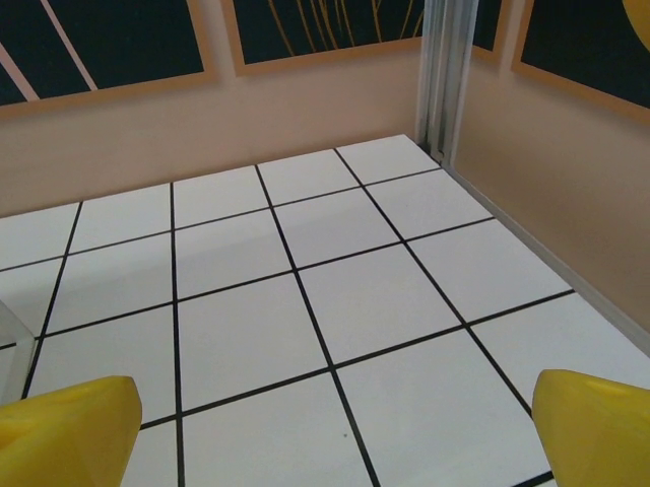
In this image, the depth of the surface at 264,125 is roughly 0.47 m.
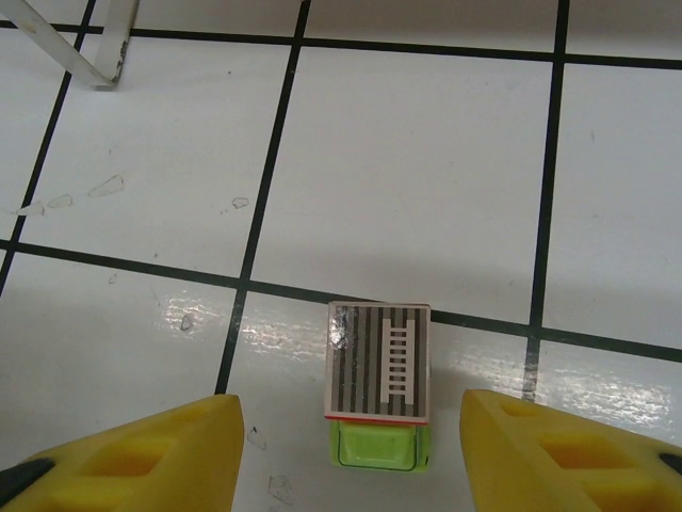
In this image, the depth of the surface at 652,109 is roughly 0.14 m.
